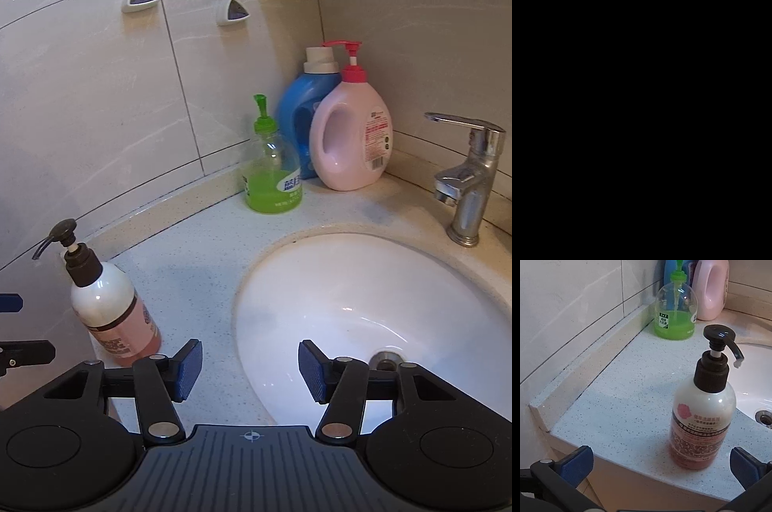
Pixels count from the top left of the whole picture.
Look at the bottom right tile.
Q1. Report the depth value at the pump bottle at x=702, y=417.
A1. about 0.176 meters

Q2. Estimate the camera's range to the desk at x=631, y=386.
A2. about 0.339 meters

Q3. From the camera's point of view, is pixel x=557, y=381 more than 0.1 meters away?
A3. yes

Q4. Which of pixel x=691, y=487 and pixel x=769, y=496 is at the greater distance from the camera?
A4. pixel x=691, y=487

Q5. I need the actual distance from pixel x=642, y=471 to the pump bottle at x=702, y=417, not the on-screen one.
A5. about 0.101 meters

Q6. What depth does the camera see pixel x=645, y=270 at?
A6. about 0.439 meters

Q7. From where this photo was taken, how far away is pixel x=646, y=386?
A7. about 0.340 meters

